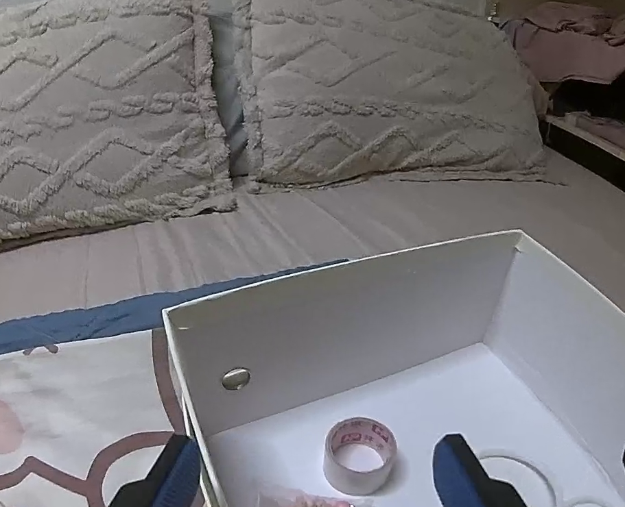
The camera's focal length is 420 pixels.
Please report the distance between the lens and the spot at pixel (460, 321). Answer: 31.5 centimeters
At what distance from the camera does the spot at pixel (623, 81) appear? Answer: 87.8 centimeters
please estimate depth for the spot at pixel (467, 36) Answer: 76.5 centimeters
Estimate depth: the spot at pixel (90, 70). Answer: 47.9 centimeters
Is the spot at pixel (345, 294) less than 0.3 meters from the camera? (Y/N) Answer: Y
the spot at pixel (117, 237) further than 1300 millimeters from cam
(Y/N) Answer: N
